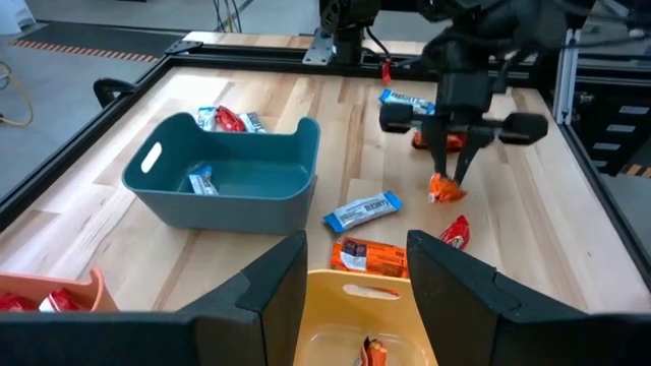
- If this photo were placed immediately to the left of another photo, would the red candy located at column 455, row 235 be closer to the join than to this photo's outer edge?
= yes
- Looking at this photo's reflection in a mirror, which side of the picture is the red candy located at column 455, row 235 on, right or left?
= left
